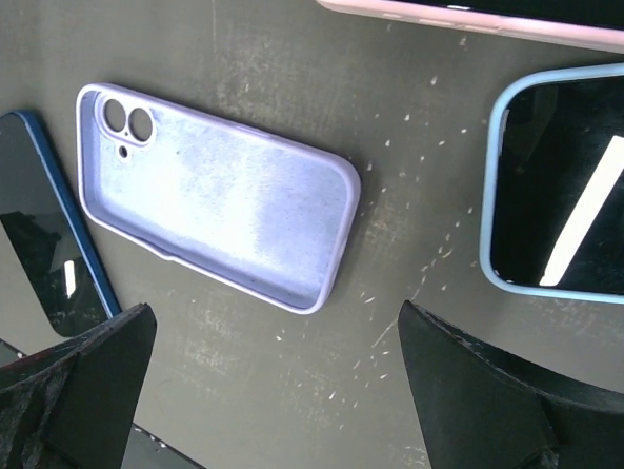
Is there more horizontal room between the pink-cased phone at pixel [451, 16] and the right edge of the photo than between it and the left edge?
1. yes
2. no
2.
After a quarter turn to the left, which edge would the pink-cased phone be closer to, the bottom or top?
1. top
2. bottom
1.
